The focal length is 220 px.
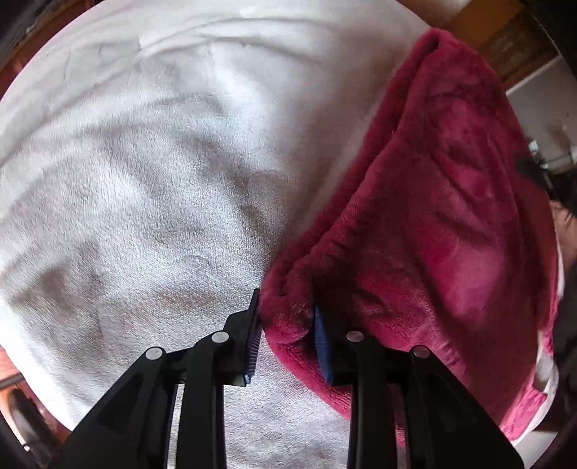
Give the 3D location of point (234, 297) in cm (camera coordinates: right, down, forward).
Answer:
(-3.4, 3.8, 13.6)

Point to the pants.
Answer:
[444, 224]

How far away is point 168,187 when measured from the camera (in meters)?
0.13

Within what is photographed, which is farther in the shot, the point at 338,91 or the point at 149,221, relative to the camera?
the point at 338,91

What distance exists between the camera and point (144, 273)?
0.12 meters

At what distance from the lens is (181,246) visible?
0.13 m

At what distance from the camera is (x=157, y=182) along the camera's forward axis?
0.13 metres

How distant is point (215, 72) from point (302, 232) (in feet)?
0.53

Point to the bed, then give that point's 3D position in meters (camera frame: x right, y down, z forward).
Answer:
(152, 188), at (-0.093, -0.034, 0.129)

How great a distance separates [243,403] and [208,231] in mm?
125

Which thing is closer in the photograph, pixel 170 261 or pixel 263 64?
pixel 170 261

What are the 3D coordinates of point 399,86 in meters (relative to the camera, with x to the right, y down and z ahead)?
(0.128, -0.173, 0.187)

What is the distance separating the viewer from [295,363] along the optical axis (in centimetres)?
9.9

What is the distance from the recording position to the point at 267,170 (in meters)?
0.15

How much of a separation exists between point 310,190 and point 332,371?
0.12m

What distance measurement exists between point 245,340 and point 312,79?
0.688 ft

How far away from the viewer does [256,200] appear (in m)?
0.15

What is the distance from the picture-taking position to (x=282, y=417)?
0.13 metres
